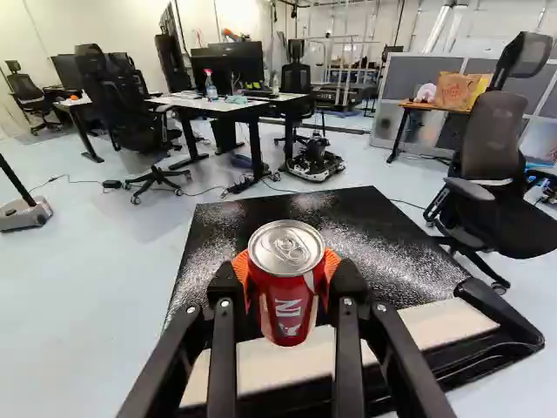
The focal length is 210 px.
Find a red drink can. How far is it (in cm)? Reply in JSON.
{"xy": [285, 248], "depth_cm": 15.3}
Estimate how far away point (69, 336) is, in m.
0.997
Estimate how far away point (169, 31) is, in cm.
332.6
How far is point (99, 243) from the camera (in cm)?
154.2
